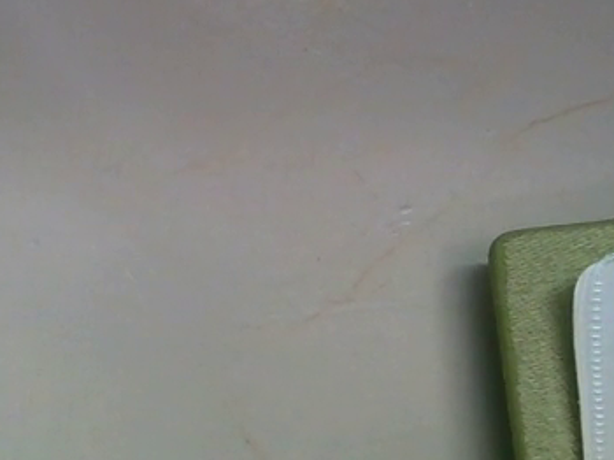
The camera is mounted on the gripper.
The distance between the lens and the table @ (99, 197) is 3.9 inches.
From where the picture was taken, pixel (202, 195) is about 4.0 inches away.
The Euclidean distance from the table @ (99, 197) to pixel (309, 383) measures 1.6 inches.
